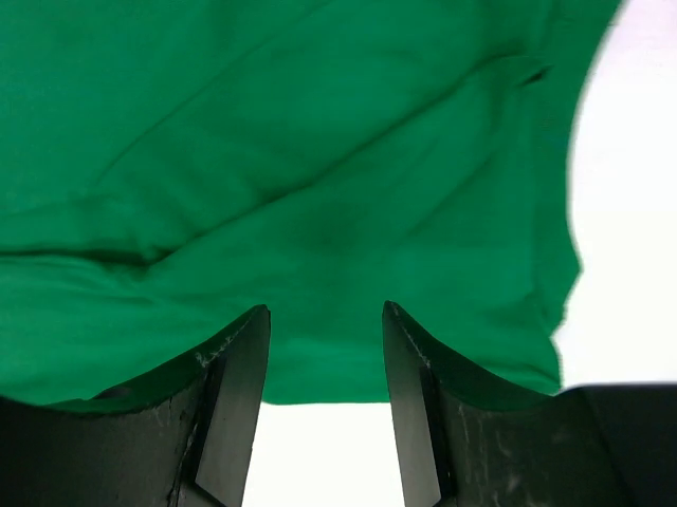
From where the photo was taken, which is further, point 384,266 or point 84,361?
point 84,361

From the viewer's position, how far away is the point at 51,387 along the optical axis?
227mm

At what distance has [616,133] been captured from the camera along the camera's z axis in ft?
0.606

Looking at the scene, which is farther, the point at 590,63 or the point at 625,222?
the point at 625,222

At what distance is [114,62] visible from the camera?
0.149 m

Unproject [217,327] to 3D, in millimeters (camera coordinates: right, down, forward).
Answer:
(-62, 36, 211)

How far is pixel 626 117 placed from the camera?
0.597 ft

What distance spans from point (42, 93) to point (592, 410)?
0.623 feet

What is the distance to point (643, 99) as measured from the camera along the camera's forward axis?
0.586 ft

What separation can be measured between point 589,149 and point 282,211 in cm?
14.1

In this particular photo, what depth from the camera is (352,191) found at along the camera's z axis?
0.585ft

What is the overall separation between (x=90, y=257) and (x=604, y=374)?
293mm

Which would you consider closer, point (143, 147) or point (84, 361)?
point (143, 147)

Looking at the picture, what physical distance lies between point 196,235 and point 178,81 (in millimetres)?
63

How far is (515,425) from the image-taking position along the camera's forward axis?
4.4cm

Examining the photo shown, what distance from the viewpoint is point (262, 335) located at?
0.133 m

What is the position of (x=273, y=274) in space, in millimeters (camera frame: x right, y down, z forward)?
(-31, 8, 194)

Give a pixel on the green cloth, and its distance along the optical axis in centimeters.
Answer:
[318,191], 17.7 centimeters
